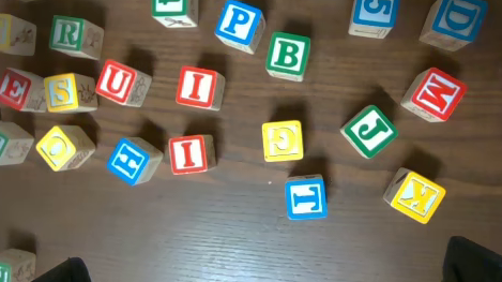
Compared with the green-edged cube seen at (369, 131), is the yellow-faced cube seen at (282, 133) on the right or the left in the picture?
left
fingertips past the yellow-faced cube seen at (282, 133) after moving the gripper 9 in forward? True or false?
true
